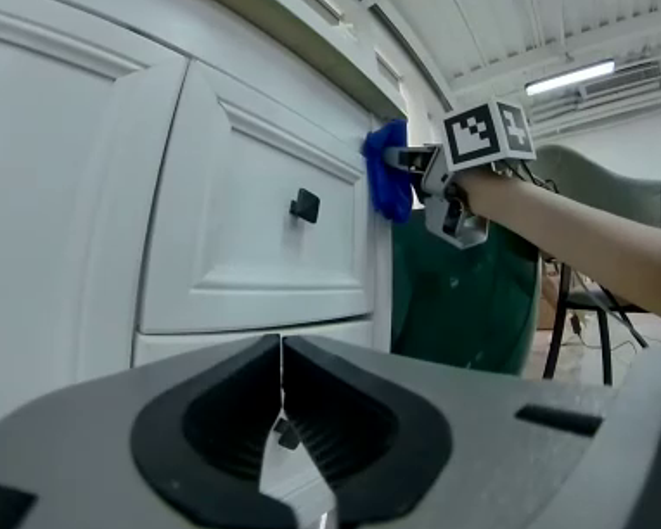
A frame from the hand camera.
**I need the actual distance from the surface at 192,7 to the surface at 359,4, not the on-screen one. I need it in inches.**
95.2 inches

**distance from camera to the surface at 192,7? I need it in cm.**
15.1 centimetres

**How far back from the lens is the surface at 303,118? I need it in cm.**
26.5 centimetres

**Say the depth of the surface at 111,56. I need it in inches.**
4.2 inches

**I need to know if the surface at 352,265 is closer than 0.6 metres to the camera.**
yes

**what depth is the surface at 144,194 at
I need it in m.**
0.143 metres

